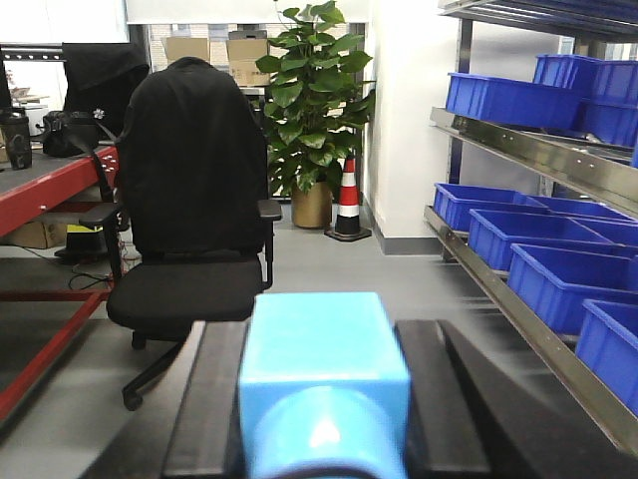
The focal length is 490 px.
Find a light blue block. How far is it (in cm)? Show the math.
Pixel: (324, 376)
Opposite edges: (239, 386), (409, 384)
Size in the image = √((409 - 239)² + (386 - 384)²) = 170 px
Physical size ≈ 2.8 cm
Depth = focal length · physical size / size in the image = 490 · 2.8 / 170 = 8.1 cm
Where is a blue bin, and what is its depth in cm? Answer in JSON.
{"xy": [494, 230], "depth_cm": 190.8}
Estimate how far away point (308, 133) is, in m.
2.968
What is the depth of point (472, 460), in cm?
7.3
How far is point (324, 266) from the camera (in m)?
2.740
